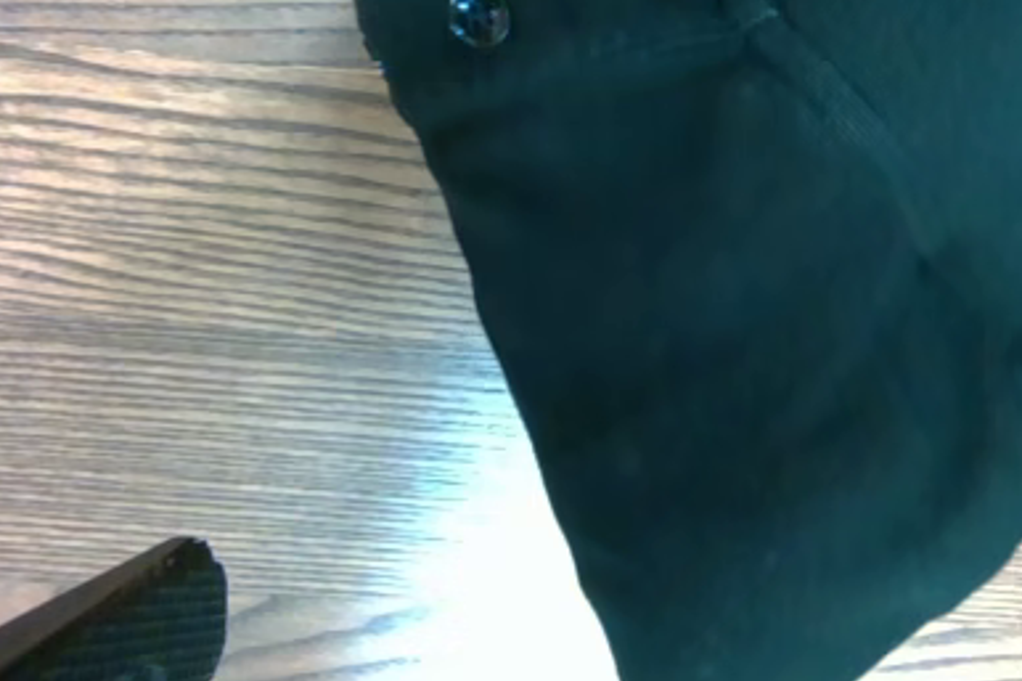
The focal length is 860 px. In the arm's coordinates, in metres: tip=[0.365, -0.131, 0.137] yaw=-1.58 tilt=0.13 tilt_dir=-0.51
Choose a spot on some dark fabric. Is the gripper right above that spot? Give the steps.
Dark fabric: pixel (872, 178)
Spot straight below the gripper: (599, 246)
Offset right in the picture ≈ 0.069 m
Offset up in the picture ≈ 0.018 m
Picture right, in the arm's axes = (cos(yaw), sin(yaw)) = (cos(-1.58), sin(-1.58)) = (-0.009, -1.000)
Picture up, in the arm's axes = (-sin(yaw), cos(yaw)) = (1.000, -0.009)
Move = offset right · picture right + offset up · picture up = 0.069 · (-0.009, -1.000) + 0.018 · (1.000, -0.009) = (0.017, -0.069) m
Target = tip + move = (0.365, -0.131) + (0.017, -0.069) = (0.382, -0.200) m
Distance to move = √(0.017² + (-0.069)²) = 0.071 m
Lined up (within 0.02 m)? 0.071 ≥ 0.02, so no
